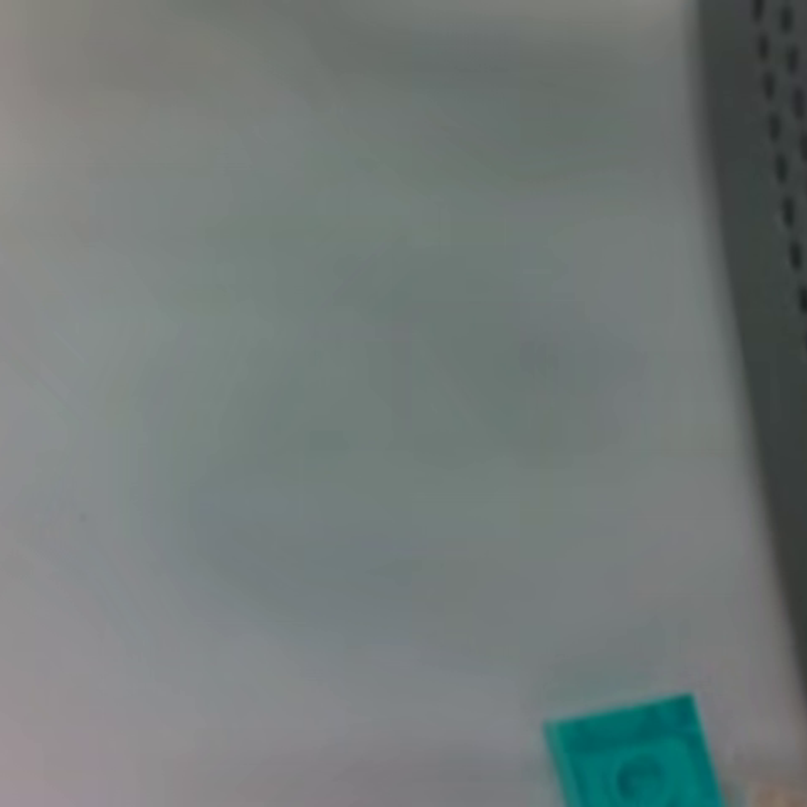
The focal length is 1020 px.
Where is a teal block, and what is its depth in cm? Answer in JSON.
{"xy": [643, 755], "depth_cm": 23.2}
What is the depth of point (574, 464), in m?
0.252
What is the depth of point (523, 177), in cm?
27.1
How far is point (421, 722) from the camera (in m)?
0.231
